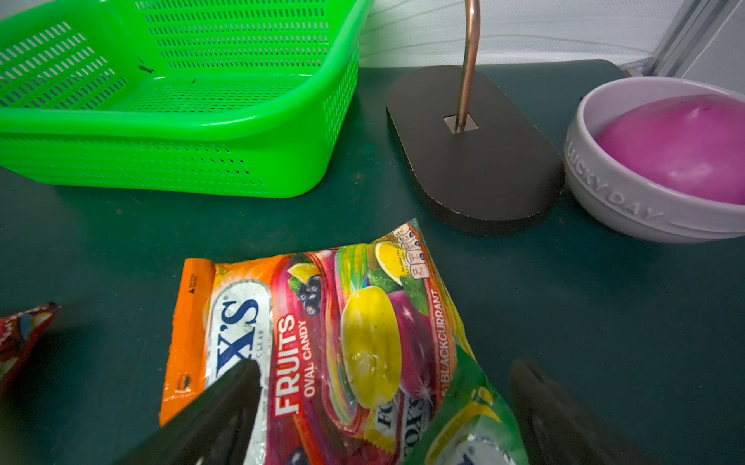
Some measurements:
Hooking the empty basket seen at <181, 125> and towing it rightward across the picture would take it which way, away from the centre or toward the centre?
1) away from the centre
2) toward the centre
2
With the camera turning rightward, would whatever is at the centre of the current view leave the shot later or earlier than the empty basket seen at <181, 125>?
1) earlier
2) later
2
